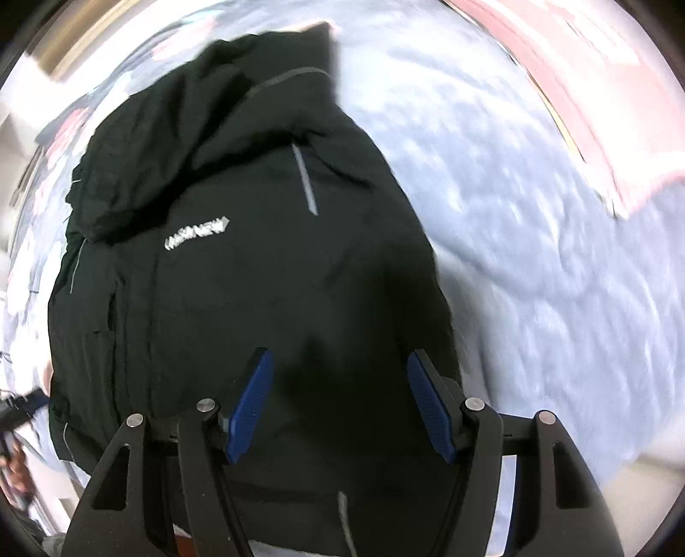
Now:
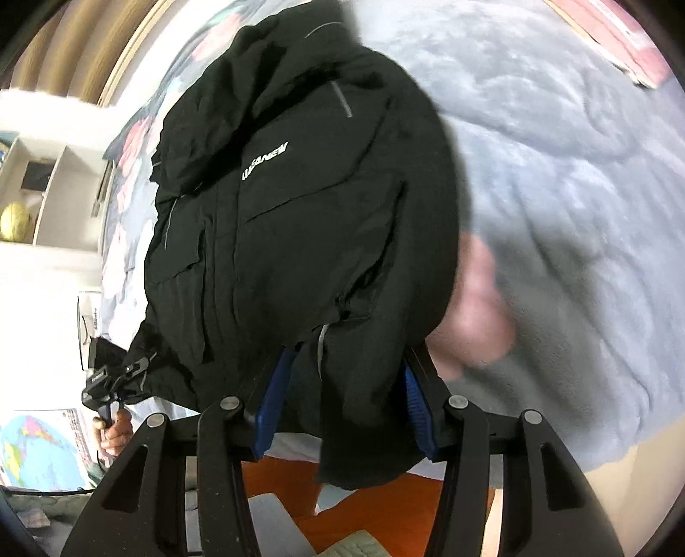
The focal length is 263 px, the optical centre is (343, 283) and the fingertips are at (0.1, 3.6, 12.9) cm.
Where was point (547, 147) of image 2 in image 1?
[517, 290]
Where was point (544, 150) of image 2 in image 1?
[513, 293]
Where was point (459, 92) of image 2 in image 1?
[443, 209]
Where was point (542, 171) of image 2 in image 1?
[508, 319]
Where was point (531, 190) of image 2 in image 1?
[495, 343]
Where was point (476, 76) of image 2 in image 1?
[463, 191]
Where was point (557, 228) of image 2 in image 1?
[511, 379]
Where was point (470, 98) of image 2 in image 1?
[454, 221]
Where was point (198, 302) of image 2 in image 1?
[108, 379]
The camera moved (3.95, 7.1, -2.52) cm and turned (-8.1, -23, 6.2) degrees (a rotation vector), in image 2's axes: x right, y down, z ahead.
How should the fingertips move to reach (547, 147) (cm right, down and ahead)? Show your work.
Match in image 1: (517, 290)
Lens distortion: too large to triangulate
Depth by eye ≈ 11.9 cm
Right of the camera ≈ 14.0 cm
Down from the camera ≈ -9.2 cm
From the fingertips = (right, down, depth) − fingertips = (14.0, -9.2, 11.9) − (0.1, 3.6, 12.9) = (13.9, -12.8, -1.0) cm
Between the fingers? no
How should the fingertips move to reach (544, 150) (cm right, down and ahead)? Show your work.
Match in image 1: (513, 293)
Lens distortion: too large to triangulate
Depth by eye ≈ 12.1 cm
Right of the camera ≈ 13.7 cm
Down from the camera ≈ -9.0 cm
From the fingertips = (right, down, depth) − fingertips = (13.7, -9.0, 12.1) − (0.1, 3.6, 12.9) = (13.6, -12.6, -0.8) cm
Between the fingers? no
